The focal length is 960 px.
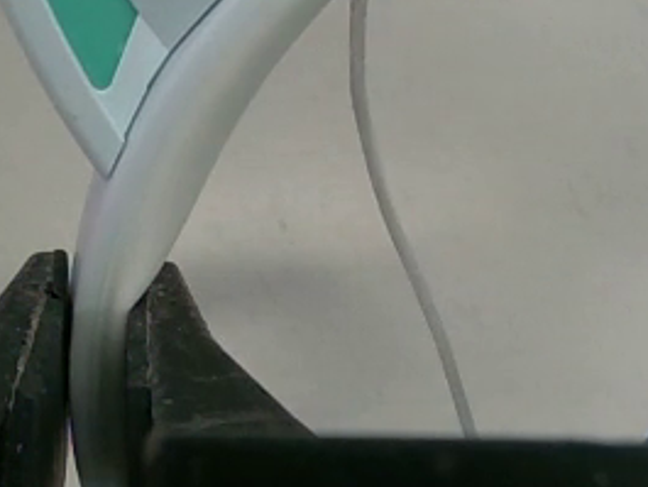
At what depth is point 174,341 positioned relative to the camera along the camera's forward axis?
10.4 cm

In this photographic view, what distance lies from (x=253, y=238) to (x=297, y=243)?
0.055ft

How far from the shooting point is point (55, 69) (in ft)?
0.36

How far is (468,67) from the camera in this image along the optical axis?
0.39m

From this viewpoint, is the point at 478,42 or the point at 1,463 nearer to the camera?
the point at 1,463

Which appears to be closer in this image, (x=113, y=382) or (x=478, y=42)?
(x=113, y=382)

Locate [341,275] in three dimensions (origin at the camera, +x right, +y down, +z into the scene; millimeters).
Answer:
(5, 12, 370)

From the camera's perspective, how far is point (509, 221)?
38.8 cm

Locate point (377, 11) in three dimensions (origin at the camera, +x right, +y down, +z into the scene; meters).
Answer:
(0.021, -0.093, 0.390)

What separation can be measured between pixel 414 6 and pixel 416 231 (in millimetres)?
92

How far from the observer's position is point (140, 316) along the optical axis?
113 mm

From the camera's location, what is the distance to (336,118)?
0.38 meters

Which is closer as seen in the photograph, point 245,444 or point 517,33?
point 245,444

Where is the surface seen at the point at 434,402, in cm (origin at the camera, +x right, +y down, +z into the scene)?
(3.9, 5.8, 37.0)

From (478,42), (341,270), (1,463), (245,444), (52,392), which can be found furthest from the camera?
(478,42)

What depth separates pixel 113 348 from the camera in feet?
0.40

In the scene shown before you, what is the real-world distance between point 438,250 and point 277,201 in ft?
0.21

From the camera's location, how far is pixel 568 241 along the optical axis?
15.41 inches

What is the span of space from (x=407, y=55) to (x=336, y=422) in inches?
5.72

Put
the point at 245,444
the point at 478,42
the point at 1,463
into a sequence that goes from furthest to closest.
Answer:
1. the point at 478,42
2. the point at 1,463
3. the point at 245,444

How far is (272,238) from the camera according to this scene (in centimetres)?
36.6

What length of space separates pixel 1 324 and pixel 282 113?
0.28 meters
